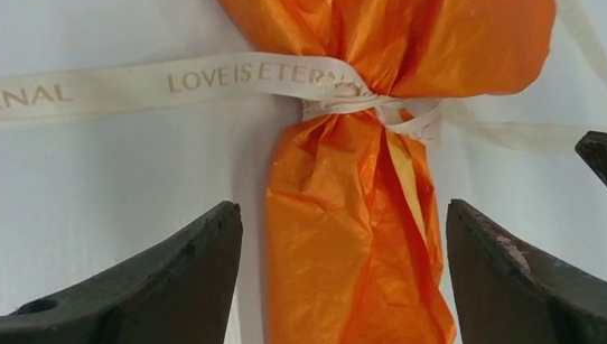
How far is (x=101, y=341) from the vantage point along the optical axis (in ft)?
0.223

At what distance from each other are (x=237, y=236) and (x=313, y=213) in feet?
0.377

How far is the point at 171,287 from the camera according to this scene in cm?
9.3

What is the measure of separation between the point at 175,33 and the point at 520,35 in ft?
0.647

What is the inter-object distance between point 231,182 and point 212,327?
0.520 ft

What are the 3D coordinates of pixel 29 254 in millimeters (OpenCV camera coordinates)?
(-122, 37, 230)

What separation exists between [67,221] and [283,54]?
0.430 ft

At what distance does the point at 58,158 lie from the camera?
9.36 inches

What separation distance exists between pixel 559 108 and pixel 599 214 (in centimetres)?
11.0

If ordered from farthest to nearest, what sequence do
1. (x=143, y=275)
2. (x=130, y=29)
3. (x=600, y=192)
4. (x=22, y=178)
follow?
(x=600, y=192) > (x=130, y=29) > (x=22, y=178) > (x=143, y=275)

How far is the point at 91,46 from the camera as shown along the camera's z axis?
0.808 feet

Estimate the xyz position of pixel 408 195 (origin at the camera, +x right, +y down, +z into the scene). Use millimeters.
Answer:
(59, 13, 269)

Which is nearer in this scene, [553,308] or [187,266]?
[553,308]

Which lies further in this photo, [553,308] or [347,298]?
[347,298]

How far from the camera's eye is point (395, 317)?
0.269 m

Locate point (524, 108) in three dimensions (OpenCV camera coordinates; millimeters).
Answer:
(188, -54, 392)

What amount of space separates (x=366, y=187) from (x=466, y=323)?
146 mm

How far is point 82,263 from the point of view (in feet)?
0.786

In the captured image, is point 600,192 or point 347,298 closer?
point 347,298

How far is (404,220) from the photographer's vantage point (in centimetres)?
27.8

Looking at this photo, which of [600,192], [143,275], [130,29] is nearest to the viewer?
[143,275]

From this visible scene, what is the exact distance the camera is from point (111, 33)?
25.1cm

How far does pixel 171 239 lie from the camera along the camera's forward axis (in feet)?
0.375
